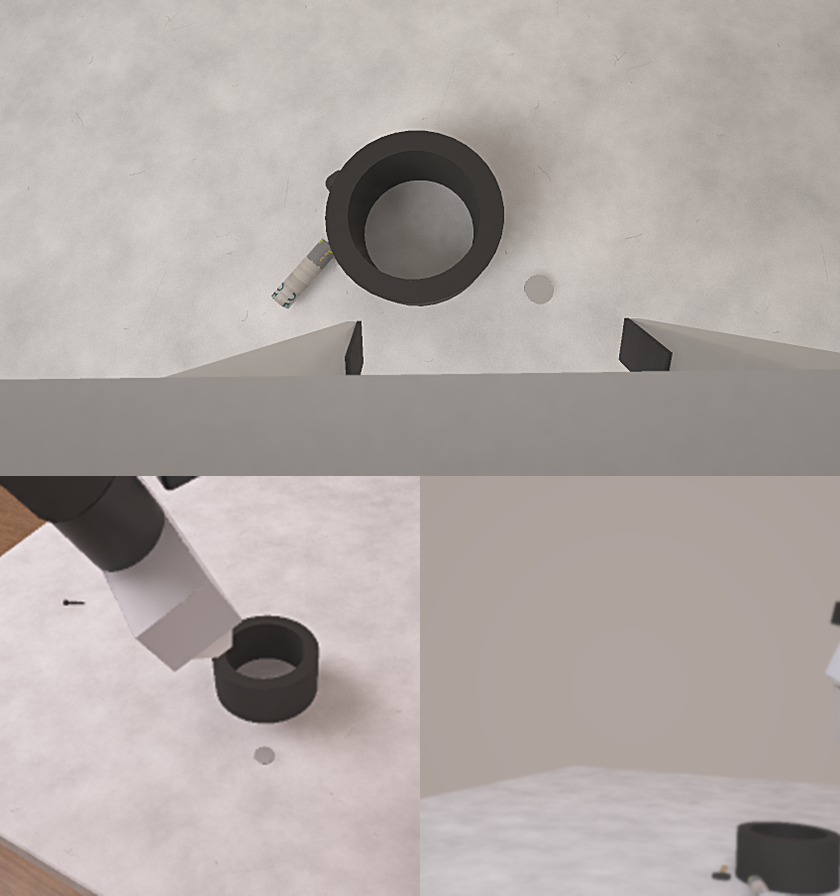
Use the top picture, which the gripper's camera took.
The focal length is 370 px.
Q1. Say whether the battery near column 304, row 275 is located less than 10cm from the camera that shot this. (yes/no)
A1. No

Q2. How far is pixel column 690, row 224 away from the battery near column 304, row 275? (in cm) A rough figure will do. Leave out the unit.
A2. 26

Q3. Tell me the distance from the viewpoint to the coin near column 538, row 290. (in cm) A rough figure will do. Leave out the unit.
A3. 24

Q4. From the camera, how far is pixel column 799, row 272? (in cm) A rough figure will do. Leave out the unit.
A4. 23

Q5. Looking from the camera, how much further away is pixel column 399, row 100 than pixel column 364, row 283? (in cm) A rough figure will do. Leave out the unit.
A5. 8

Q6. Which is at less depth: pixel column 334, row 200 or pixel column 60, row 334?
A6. pixel column 334, row 200

